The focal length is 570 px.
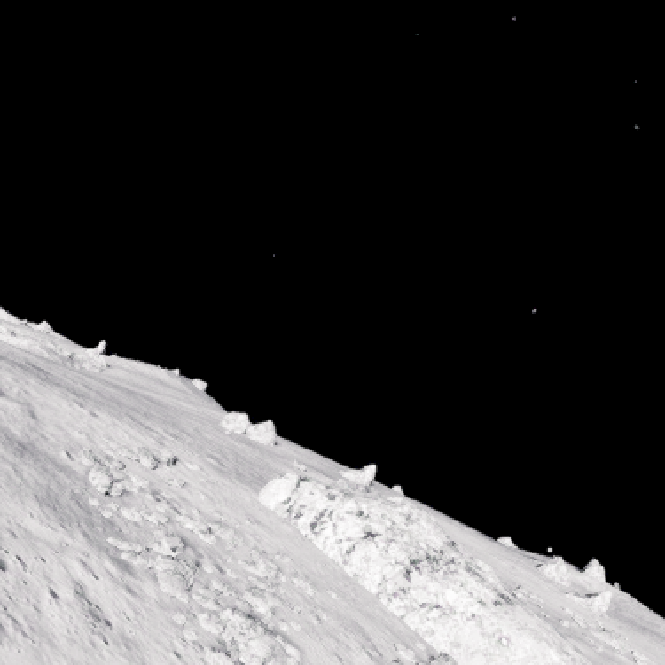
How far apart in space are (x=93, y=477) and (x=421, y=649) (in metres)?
17.0

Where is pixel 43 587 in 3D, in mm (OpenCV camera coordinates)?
(-8764, 7737, 16398)

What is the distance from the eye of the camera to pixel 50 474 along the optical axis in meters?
23.1

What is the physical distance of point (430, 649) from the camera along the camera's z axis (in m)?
27.6

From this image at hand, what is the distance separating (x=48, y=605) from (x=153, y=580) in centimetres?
481

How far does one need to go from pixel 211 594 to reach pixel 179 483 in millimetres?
9099

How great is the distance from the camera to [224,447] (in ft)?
150

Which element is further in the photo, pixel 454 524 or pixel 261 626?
pixel 454 524

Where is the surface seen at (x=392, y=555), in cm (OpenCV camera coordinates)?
(302, 1205, 3124)

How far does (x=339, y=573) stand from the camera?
3029cm

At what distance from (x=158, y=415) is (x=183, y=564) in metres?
26.8

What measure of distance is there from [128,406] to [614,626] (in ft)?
144

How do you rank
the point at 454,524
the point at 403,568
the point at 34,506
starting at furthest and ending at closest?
the point at 454,524 > the point at 403,568 > the point at 34,506

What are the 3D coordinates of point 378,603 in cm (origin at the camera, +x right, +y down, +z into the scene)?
(213, 1376, 2938)

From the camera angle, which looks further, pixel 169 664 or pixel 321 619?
pixel 321 619

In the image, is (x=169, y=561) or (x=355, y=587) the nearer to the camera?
(x=169, y=561)

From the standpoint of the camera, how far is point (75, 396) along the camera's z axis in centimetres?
3716

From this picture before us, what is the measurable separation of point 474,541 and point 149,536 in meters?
42.1

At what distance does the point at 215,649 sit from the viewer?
18.3 meters

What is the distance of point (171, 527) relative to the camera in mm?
24851

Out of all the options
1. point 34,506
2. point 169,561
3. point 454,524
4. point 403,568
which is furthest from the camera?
point 454,524

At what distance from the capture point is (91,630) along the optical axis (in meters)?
16.1

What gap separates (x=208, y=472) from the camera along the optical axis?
34.7 metres
